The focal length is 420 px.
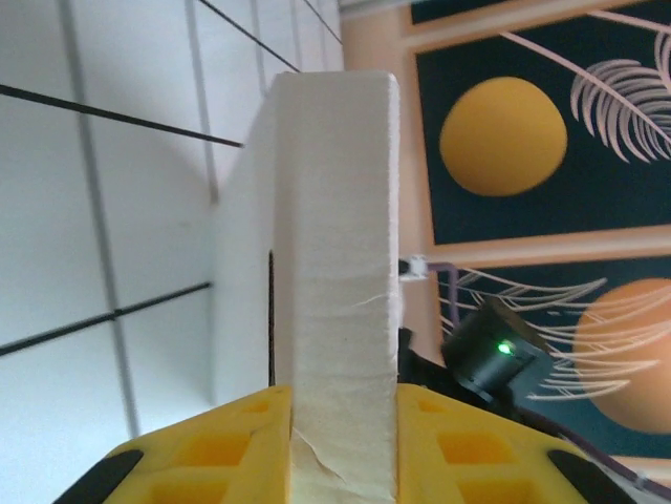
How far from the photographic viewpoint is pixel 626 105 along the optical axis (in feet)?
1.918

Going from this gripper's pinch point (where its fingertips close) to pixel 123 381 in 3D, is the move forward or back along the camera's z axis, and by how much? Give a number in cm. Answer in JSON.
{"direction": "forward", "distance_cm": 11.3}

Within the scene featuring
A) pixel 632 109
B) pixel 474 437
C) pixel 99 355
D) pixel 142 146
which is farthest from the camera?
pixel 632 109

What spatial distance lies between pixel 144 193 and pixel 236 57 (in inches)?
6.59

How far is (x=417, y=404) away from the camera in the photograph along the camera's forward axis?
8.0 cm

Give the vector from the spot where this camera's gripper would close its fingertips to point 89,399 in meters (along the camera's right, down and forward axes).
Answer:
(-0.113, 0.032, 0.095)

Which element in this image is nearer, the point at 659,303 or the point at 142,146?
the point at 142,146

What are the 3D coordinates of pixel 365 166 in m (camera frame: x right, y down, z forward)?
(0.007, -0.018, 0.085)

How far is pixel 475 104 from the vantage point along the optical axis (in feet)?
2.101

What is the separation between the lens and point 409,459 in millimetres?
67

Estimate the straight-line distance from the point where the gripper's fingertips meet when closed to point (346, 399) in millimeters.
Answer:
12

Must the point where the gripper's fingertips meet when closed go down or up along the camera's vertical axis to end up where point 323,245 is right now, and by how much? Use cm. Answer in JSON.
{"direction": "up", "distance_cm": 3.6}

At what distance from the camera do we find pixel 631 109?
58.4cm

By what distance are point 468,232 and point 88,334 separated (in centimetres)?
58.2

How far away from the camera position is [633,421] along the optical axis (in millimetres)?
618

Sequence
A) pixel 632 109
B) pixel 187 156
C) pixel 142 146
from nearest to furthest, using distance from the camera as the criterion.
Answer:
pixel 142 146 → pixel 187 156 → pixel 632 109

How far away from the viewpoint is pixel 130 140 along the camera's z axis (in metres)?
0.223

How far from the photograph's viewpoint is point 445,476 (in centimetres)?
5.7

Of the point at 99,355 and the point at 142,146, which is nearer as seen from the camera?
the point at 99,355

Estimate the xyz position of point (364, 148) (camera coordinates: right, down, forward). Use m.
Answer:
(0.006, -0.022, 0.085)

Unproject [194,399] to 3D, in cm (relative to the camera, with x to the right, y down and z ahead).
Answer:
(-8.7, 9.0, 25.7)

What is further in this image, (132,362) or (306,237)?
(132,362)

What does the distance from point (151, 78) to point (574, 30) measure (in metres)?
0.613

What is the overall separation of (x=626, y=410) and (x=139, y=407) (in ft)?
2.281

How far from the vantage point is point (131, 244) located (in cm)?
21.9

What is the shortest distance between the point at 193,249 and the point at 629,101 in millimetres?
638

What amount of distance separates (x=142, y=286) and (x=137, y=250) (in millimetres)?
19
